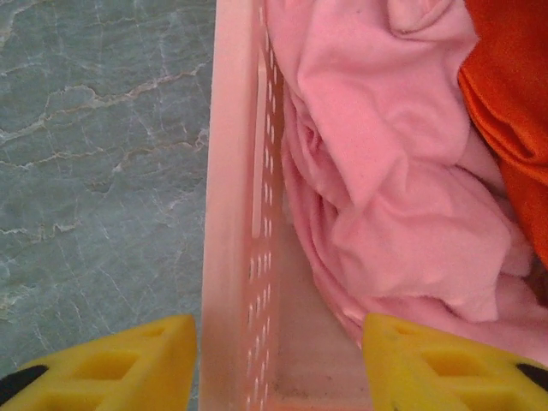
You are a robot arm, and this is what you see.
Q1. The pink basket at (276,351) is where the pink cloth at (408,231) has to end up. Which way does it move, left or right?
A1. Left.

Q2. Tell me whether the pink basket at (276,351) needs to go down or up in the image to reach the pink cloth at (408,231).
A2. Up.

